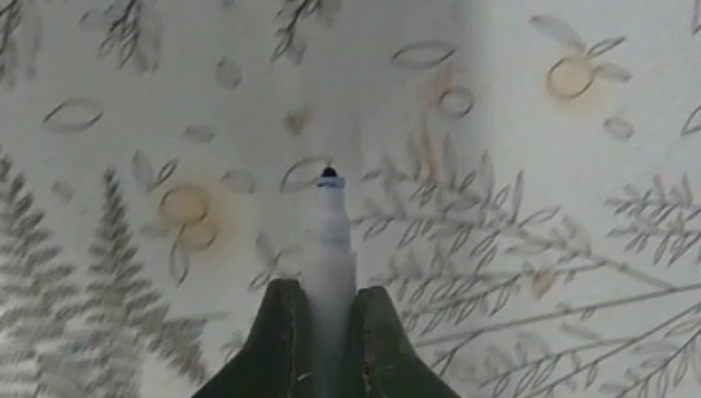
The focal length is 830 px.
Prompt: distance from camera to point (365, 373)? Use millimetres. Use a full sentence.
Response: Relative to the camera, point (365, 373) sits at a depth of 102 millimetres.

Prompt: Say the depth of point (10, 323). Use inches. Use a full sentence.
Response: The depth of point (10, 323) is 6.6 inches.

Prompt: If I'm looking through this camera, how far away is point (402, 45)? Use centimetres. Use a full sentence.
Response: The z-distance from the camera to point (402, 45) is 15.7 centimetres.

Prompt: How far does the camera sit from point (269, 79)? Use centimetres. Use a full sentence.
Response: The range from the camera to point (269, 79) is 15.7 centimetres.

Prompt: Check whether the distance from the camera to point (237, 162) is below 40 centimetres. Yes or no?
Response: yes

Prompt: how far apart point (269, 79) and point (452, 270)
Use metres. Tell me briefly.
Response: Straight-line distance, point (269, 79) to point (452, 270): 0.053 metres.

